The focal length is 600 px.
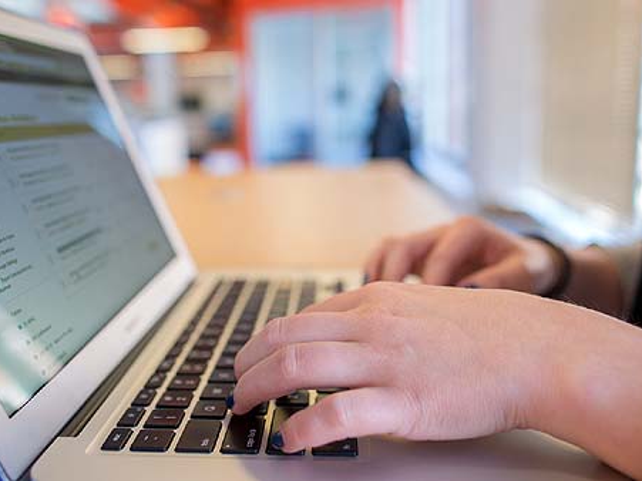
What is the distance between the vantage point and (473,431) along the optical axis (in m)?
0.34

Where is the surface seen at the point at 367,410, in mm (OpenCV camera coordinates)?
(25, 91, 321)

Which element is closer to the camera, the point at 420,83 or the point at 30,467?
the point at 30,467

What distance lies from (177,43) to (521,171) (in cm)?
727

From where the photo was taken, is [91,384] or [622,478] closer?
[622,478]

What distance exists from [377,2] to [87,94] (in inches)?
266

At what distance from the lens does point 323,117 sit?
728 centimetres

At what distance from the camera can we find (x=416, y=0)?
5.99 m

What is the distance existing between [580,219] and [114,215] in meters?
1.89

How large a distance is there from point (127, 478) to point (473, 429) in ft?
0.63

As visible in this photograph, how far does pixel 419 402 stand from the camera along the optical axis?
1.07ft

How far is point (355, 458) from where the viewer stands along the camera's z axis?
34cm

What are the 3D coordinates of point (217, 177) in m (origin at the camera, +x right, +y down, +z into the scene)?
(-0.36, -0.22, 2.03)

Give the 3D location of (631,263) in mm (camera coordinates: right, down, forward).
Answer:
(379, 29, 756)

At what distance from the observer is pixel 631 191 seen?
1.73 meters

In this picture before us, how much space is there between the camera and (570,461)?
1.12 ft

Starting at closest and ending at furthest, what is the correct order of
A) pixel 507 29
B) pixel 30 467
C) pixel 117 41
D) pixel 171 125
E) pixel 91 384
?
pixel 30 467, pixel 91 384, pixel 507 29, pixel 171 125, pixel 117 41

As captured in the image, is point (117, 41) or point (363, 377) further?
point (117, 41)

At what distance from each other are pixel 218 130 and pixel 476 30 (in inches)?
268

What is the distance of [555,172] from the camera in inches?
99.1

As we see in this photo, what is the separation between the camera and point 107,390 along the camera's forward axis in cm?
42

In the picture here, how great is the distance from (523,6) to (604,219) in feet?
4.25

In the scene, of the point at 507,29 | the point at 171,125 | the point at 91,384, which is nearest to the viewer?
the point at 91,384
